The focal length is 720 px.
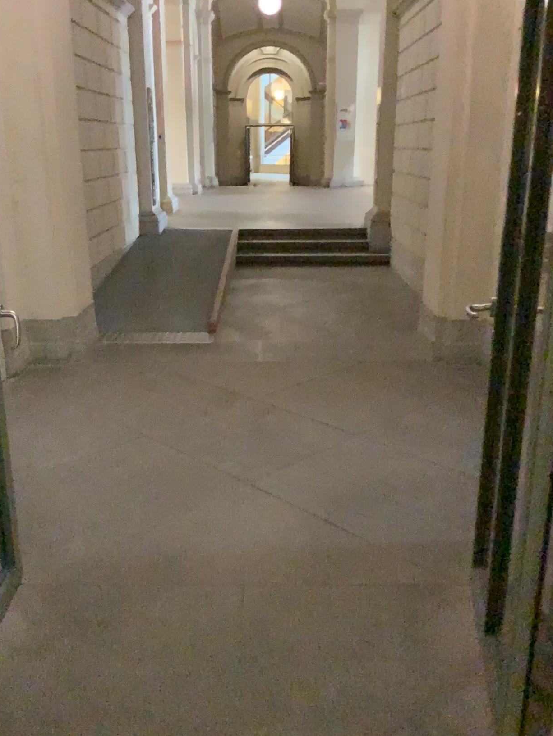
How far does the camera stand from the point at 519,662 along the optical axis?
1906mm

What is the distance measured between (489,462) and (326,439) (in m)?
1.49

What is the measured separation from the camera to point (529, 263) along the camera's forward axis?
1.96m

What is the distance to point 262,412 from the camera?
4.25 meters

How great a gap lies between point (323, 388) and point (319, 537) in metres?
1.73

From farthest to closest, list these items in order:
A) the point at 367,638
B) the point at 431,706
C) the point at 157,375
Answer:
1. the point at 157,375
2. the point at 367,638
3. the point at 431,706

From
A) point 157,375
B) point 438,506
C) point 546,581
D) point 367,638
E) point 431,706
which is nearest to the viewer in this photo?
point 546,581

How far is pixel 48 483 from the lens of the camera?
3.40m

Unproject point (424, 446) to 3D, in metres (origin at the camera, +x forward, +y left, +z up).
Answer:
(3.82, -0.78, -0.41)

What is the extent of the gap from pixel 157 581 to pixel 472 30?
14.0ft

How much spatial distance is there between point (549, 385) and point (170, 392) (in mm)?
3175

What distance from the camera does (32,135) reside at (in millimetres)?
4864

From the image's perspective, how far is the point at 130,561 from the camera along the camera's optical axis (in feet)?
9.15

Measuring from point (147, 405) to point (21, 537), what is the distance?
1508mm

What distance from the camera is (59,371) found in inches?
191

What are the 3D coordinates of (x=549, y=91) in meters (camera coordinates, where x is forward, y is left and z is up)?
(1.82, -0.70, 0.71)

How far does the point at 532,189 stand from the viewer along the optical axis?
191 centimetres

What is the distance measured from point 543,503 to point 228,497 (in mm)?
1818

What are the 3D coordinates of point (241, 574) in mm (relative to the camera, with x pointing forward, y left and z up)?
(2715, 130, -777)

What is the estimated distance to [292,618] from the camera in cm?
247

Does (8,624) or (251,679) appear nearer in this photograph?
(251,679)

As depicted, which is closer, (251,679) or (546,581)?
(546,581)
